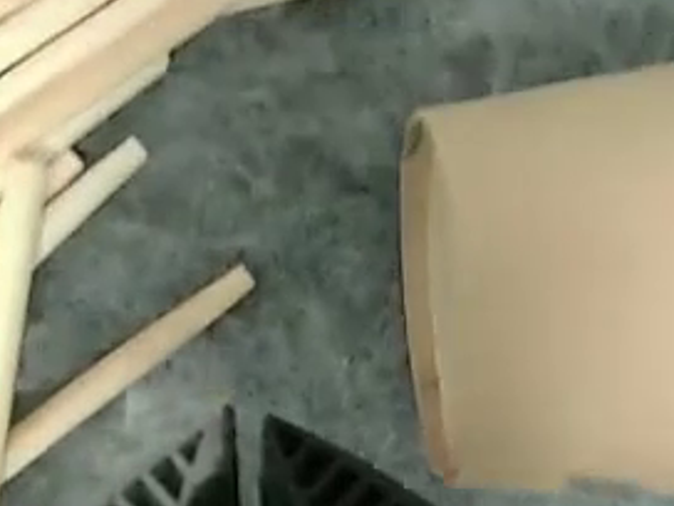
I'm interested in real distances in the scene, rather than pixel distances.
Question: Can you measure the point at (437, 477) to the point at (365, 353)? A rough figure will do.
Answer: 21 mm.

Question: What's the range from the camera to the point at (437, 477)? A rough figure will do.
Answer: 158 mm.

Question: Measure the straight-line distance from the point at (132, 271) to the point at (182, 467). A rough figure will do.
Answer: 42 mm.

Question: What's the depth of the point at (132, 271) in this frame? A rough figure will do.
Answer: 157 mm.

